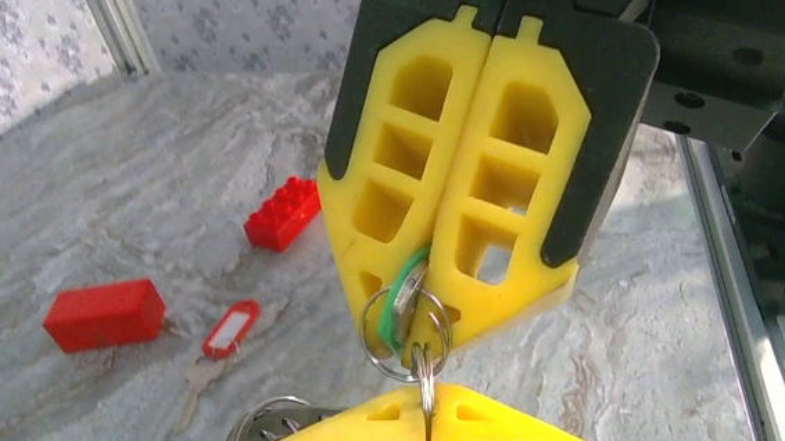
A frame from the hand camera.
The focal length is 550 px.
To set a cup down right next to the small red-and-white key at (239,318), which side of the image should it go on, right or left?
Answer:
left
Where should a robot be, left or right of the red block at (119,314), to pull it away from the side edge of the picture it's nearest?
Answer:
right
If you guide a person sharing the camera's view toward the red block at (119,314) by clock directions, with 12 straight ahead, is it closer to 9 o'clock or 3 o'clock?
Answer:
9 o'clock
